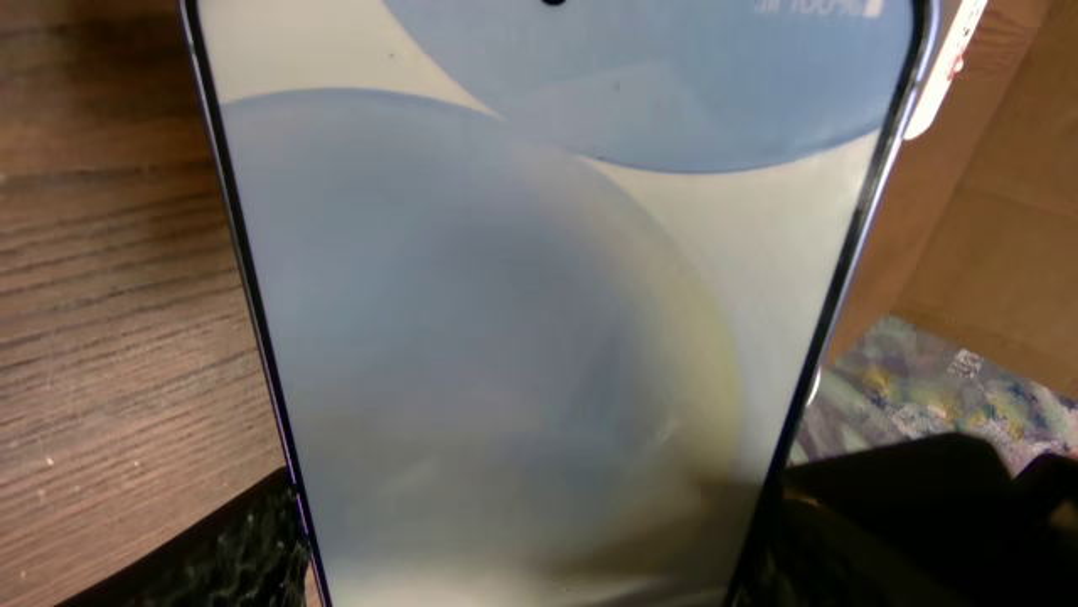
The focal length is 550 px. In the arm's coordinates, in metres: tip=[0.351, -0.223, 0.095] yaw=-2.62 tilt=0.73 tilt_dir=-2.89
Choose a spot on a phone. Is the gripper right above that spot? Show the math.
Phone: pixel (551, 186)
Spot straight below the gripper: (534, 498)
Offset right in the image: about 0.001 m
Offset up in the image: about 0.058 m
Image right, in the arm's axes = (cos(yaw), sin(yaw)) = (cos(-2.62), sin(-2.62)) = (-0.867, -0.498)
Image up, in the arm's axes = (-sin(yaw), cos(yaw)) = (0.498, -0.867)
Move = offset right * image right + offset up * image up = 0.001 * (-0.867, -0.498) + 0.058 * (0.498, -0.867) = (0.028, -0.051) m
New position = tip + move = (0.351, -0.223) + (0.028, -0.051) = (0.379, -0.274) m
Distance to move = sqrt(0.028^2 + (-0.051)^2) = 0.058 m
Lined up (within 0.02 m)? 0.058 >= 0.02, so no
